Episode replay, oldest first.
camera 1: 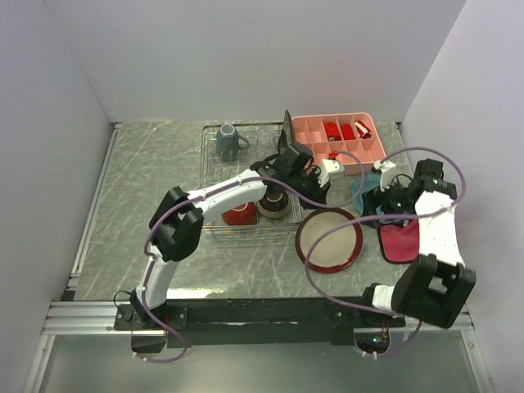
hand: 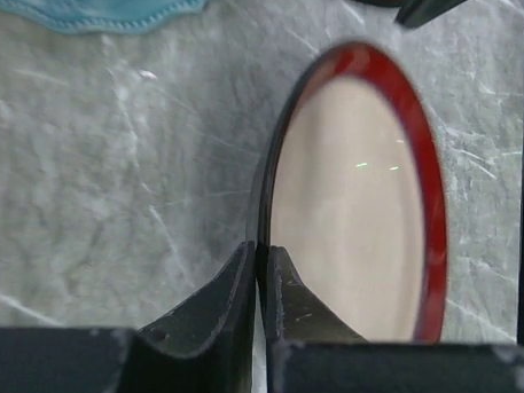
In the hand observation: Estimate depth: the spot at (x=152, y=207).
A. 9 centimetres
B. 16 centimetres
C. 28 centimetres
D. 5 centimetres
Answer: C
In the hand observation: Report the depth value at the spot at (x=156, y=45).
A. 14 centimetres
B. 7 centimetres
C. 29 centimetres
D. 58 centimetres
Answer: C
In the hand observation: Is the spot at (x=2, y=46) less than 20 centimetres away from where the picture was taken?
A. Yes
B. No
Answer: B
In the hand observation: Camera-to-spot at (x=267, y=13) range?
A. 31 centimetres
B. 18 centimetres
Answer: A
